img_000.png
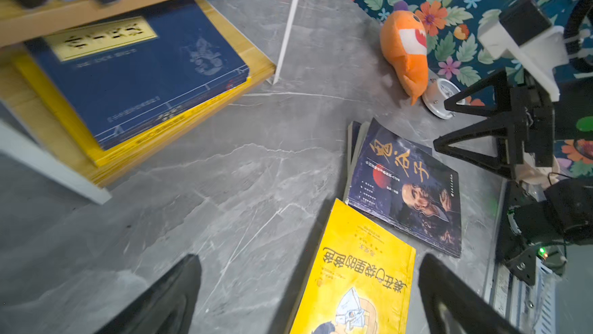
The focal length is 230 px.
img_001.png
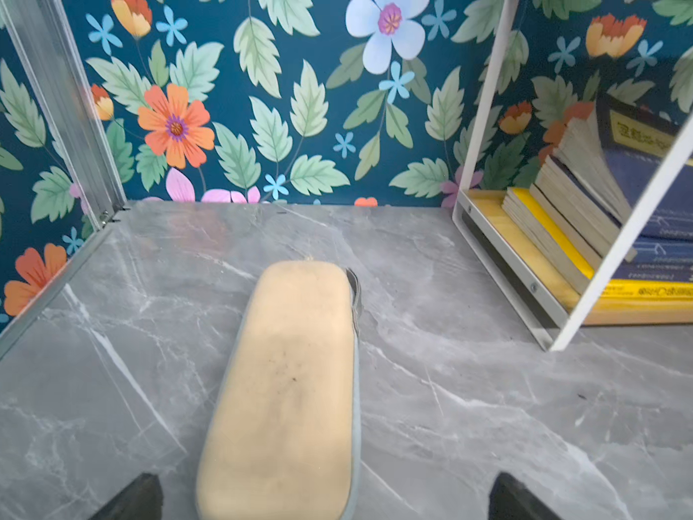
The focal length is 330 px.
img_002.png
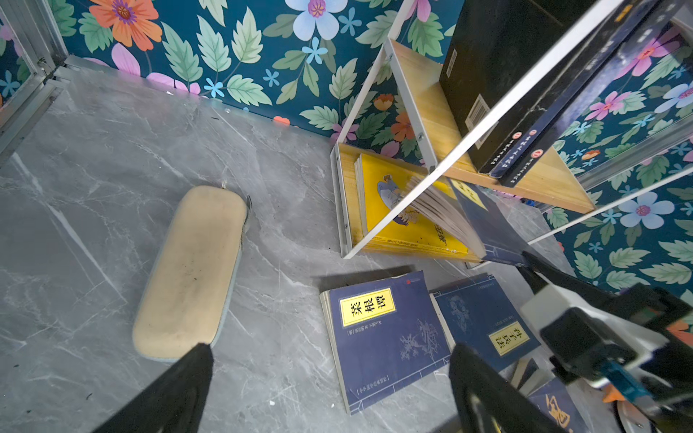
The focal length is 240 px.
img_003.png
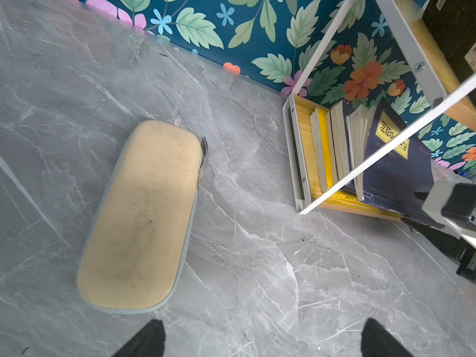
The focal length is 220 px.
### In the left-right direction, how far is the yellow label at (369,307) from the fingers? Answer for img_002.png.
That's 0.053 m right.

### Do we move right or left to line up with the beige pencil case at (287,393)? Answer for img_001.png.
Left for the beige pencil case at (287,393).

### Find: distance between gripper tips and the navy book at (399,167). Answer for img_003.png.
My estimate: 0.343 m.

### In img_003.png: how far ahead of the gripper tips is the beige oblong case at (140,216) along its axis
Close to 0.106 m.

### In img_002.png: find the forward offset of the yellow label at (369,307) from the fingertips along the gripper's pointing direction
0.184 m from the fingertips.

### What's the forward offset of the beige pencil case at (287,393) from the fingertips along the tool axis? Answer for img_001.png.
0.069 m ahead.

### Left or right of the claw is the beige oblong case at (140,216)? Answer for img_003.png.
Easy: left.

